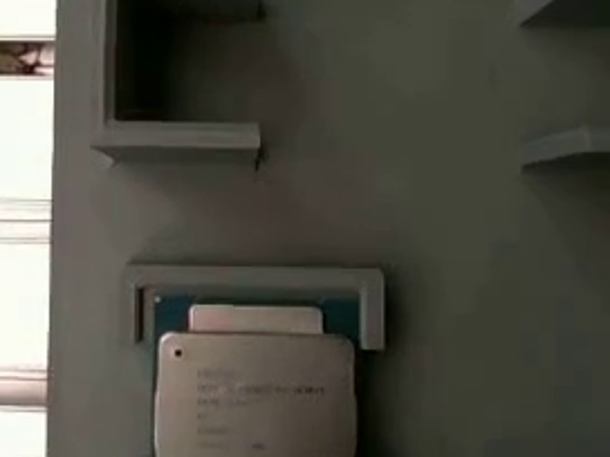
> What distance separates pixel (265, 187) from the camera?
About 205 mm.
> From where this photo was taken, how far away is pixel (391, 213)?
It's 208 mm away.
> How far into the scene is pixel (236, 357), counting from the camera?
Estimated at 190 mm.
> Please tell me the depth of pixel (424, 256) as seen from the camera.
Estimated at 209 mm.
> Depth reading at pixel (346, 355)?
Maybe 193 mm.
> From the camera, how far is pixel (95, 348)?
Pixel (95, 348) sits about 203 mm away.
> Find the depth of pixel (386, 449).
I'd say 209 mm.
